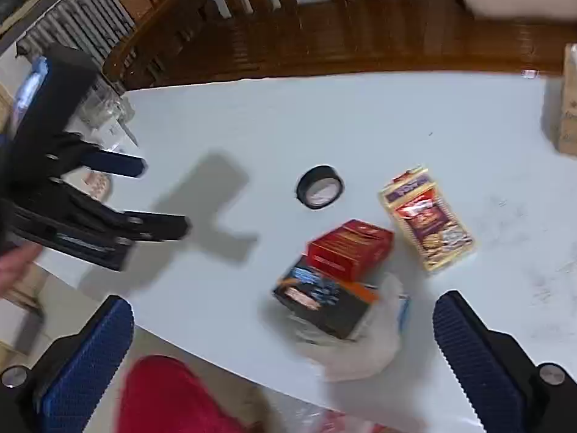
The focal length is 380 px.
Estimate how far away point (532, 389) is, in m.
0.064
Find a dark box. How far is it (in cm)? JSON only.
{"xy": [323, 300], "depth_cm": 33.6}
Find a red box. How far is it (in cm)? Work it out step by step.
Location: (351, 250)
Endpoints: (322, 235), (380, 264)
Size in the image = sqrt((380 - 322)^2 + (264 - 235)^2) = 65 px
True size: about 6.5 cm
Distance from the camera = focal length * true size / size in the image = 380 * 6.5 / 65 = 38.0 cm
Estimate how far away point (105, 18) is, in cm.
125.5
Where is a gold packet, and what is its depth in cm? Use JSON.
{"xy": [427, 217], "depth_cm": 38.0}
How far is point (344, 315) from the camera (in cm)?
32.2
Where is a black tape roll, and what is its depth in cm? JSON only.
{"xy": [320, 187], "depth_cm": 44.2}
